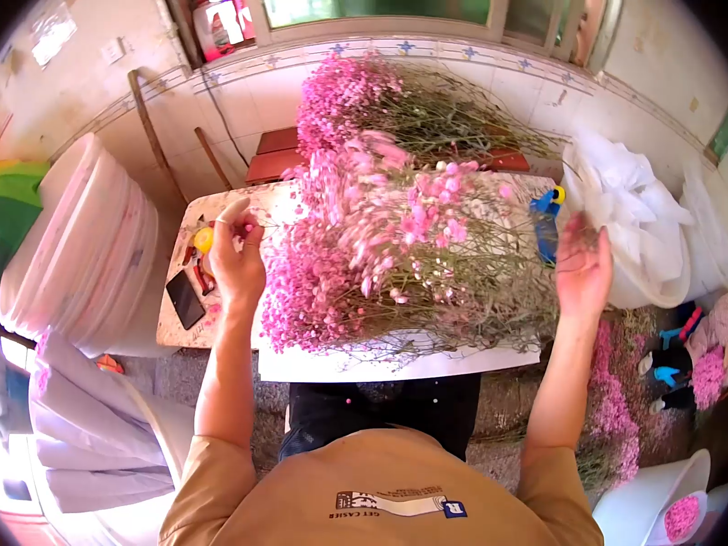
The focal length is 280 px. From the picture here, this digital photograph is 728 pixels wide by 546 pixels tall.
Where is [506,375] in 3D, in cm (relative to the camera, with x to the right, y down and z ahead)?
(62.4, 43.9, 104.9)

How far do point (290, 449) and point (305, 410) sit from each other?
0.11m

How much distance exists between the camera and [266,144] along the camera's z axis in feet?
2.70

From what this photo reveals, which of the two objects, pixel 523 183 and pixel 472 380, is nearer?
pixel 472 380

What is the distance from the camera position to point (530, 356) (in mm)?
506

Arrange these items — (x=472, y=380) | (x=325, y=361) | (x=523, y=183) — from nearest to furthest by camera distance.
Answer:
(x=325, y=361)
(x=472, y=380)
(x=523, y=183)

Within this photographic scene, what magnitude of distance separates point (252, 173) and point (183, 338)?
20.79 inches

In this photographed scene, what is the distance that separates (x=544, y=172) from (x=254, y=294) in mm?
1443

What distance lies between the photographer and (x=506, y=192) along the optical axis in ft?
2.36

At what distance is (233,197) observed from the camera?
0.76 m

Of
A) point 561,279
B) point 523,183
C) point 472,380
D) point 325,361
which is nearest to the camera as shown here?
point 561,279

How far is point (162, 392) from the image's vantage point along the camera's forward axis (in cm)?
110.9

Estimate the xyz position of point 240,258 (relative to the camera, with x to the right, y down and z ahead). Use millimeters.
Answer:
(-147, -18, 311)

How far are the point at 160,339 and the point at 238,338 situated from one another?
0.48m

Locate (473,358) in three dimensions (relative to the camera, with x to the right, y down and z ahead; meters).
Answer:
(0.213, 0.164, 0.498)

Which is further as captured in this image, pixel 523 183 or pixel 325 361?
pixel 523 183

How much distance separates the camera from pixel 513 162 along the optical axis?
0.78 metres

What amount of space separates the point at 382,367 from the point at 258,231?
326mm

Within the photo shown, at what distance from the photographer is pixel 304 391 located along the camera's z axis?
1.940 ft

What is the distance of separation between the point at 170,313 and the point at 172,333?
5.5cm

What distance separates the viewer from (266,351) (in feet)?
1.81

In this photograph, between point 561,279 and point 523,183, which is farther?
point 523,183

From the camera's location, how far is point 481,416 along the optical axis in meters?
1.01
